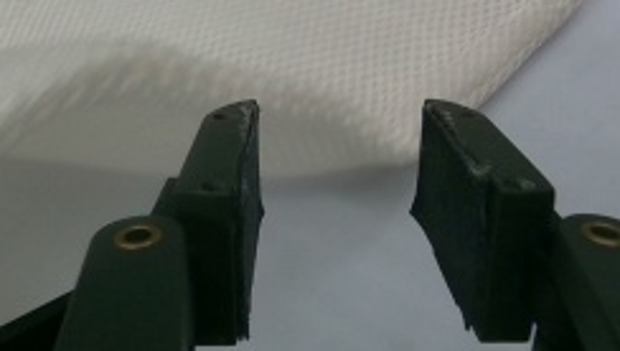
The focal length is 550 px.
### distance from camera to the cloth near (x=153, y=67), in centimetres? Reply in plain English.
Roughly 15.3 centimetres from the viewpoint.

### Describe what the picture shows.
The two dark jaws of a gripper are open in front of a white textured cloth lying on a pale, plain surface.

### Tell me which of the spot at (x=204, y=237) and the spot at (x=359, y=85) sits nearer to the lens. Reply in plain English.
The nearer one is the spot at (x=204, y=237).

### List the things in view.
gripper jaws, white cloth, pale surface

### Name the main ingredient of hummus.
chickpeas

### Let me know the depth of the spot at (x=506, y=197). Report lengths in centimetres. Reply in plain English.
The camera is 7.3 centimetres from the spot at (x=506, y=197).

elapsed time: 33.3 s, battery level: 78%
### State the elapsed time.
33.3 s

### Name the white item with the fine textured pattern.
a piece of cloth

### Which is more close to camera, the spot at (x=268, y=270) or the spot at (x=87, y=174)? Reply in plain English.
The spot at (x=268, y=270) is closest.

